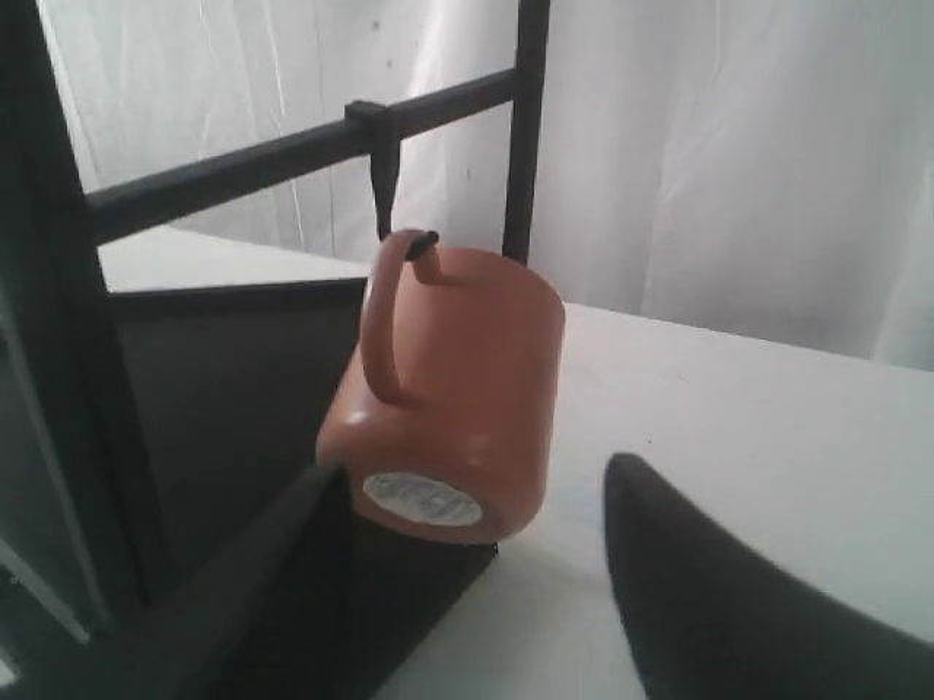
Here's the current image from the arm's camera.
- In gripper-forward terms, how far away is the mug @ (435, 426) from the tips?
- 12.2 centimeters.
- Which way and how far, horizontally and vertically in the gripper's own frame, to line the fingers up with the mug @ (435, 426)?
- 0.8 centimeters left, 5.1 centimeters down.
